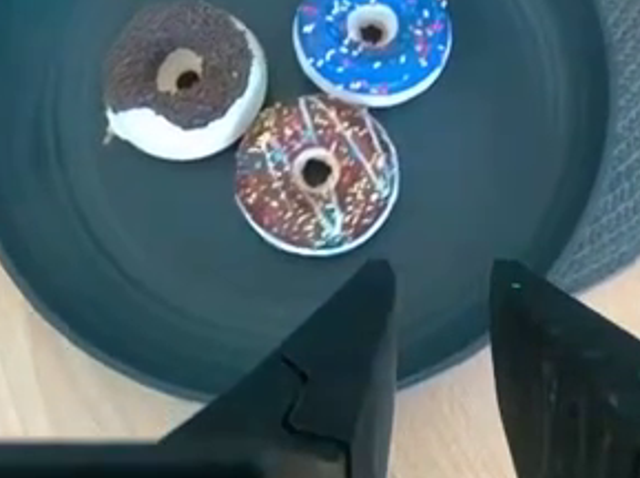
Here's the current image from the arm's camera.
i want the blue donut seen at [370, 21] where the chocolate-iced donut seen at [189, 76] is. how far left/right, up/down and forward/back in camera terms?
2.2 in to the left / 0.7 in down / 0.3 in back.
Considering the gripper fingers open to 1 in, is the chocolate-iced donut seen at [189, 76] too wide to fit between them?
Yes.
